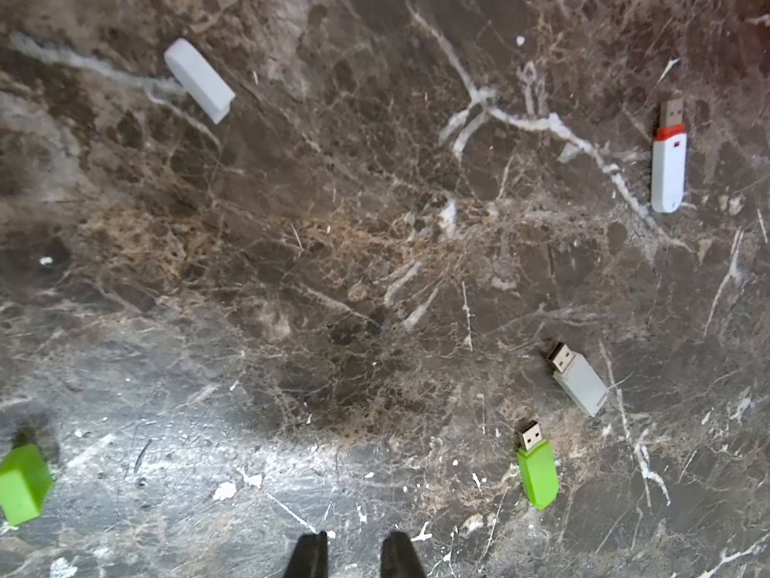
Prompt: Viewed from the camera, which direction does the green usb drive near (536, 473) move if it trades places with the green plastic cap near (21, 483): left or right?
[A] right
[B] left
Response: [B] left

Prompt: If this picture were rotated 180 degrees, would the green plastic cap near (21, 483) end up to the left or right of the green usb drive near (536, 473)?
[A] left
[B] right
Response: [B] right

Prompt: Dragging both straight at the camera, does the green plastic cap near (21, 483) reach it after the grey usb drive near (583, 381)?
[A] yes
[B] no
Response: [B] no

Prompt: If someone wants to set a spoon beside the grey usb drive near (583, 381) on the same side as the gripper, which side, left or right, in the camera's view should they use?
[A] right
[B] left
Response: [B] left

